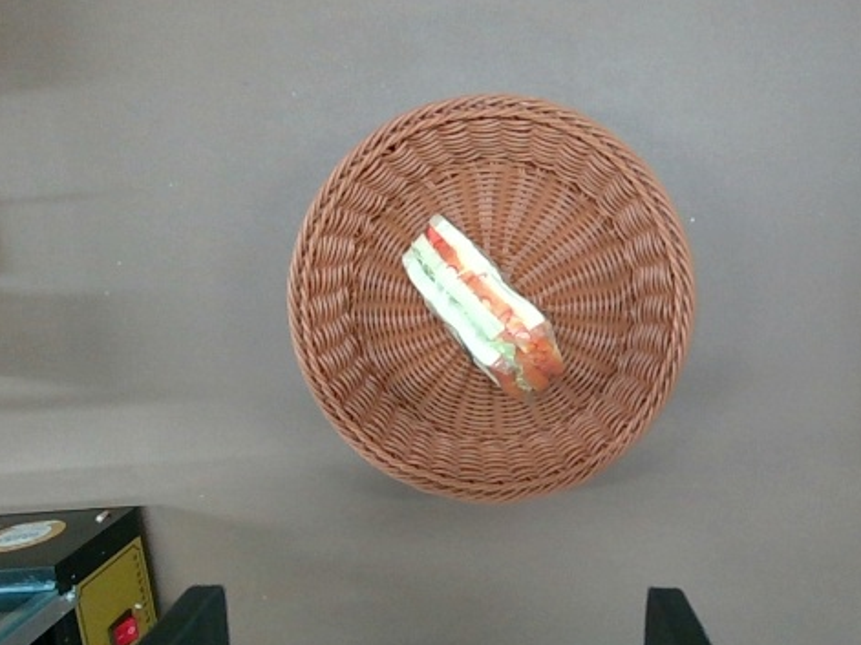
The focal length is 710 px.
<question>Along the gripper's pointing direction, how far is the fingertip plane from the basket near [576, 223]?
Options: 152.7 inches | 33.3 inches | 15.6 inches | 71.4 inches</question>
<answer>15.6 inches</answer>
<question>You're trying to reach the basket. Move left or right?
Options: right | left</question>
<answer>right</answer>
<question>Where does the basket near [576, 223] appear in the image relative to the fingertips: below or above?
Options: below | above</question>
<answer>above</answer>
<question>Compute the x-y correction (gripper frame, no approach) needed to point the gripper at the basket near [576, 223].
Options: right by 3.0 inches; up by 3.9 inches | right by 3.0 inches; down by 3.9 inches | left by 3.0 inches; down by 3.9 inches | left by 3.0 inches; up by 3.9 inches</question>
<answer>right by 3.0 inches; up by 3.9 inches</answer>
